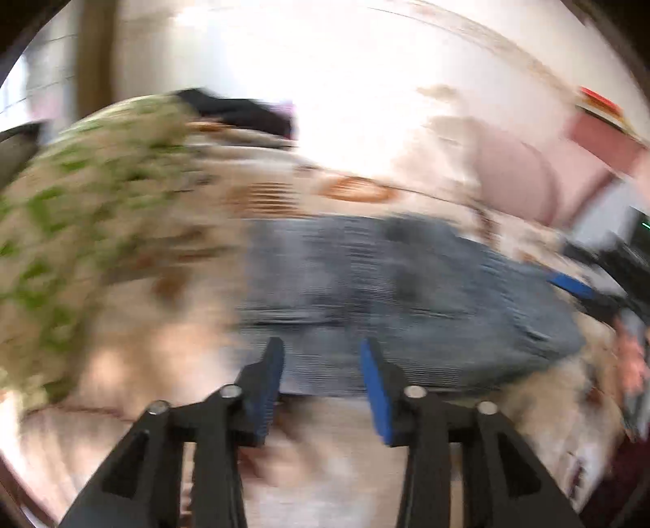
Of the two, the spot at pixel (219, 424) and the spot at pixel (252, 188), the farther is the spot at pixel (252, 188).
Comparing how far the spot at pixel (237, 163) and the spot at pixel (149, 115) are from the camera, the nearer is the spot at pixel (149, 115).
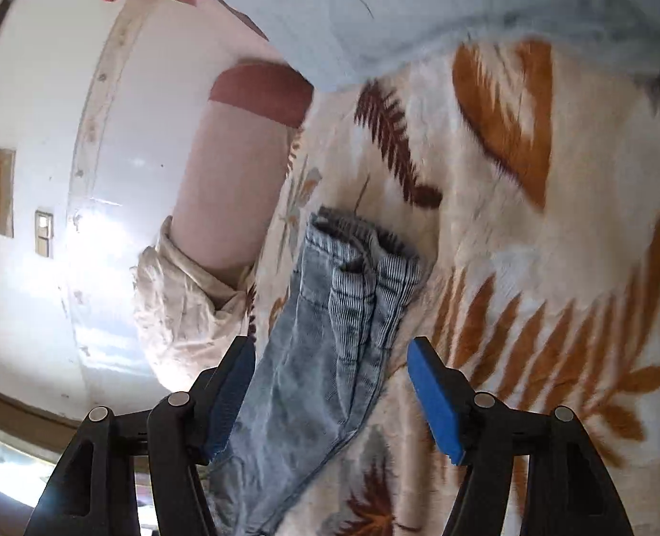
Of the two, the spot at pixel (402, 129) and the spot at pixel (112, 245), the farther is the spot at pixel (112, 245).
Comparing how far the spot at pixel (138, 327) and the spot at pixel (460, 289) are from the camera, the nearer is the spot at pixel (460, 289).
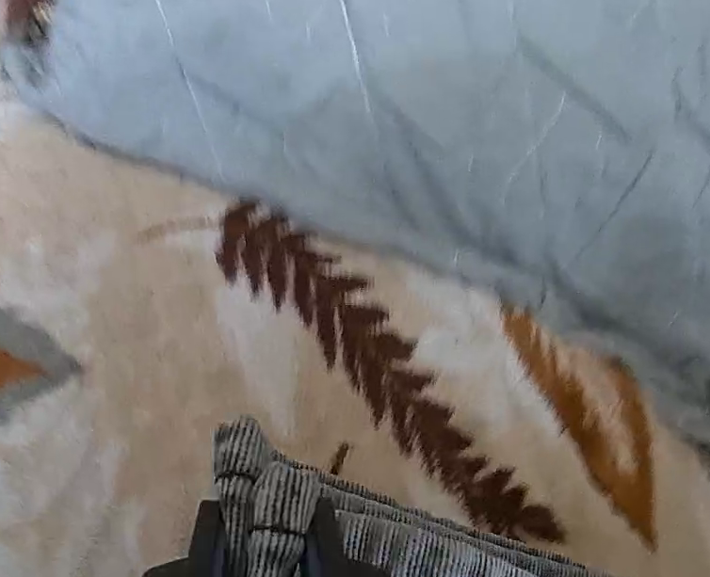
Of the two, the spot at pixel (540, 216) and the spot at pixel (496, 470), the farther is the spot at pixel (540, 216).
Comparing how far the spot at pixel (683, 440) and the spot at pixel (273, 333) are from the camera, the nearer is the spot at pixel (273, 333).
